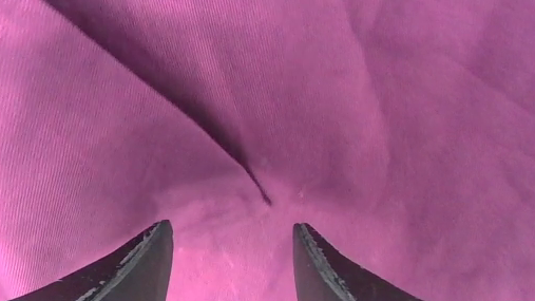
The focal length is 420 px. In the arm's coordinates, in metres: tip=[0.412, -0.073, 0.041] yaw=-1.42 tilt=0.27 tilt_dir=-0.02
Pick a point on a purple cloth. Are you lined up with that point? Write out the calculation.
Purple cloth: pixel (375, 82)
Where the gripper would land: (233, 198)
Offset right in the picture ~ 0.044 m
Offset up in the picture ~ 0.051 m
Picture right, in the arm's axes = (cos(yaw), sin(yaw)) = (cos(-1.42), sin(-1.42)) = (0.150, -0.989)
Picture up, in the arm's axes = (-sin(yaw), cos(yaw)) = (0.989, 0.150)
Move = offset right * picture right + offset up * picture up = 0.044 * (0.150, -0.989) + 0.051 * (0.989, 0.150) = (0.057, -0.036) m
New position = tip + move = (0.412, -0.073) + (0.057, -0.036) = (0.469, -0.109) m
Length of the move = sqrt(0.057**2 + (-0.036)**2) = 0.067 m
Lined up (within 0.02 m)? 0.067 >= 0.02, so no
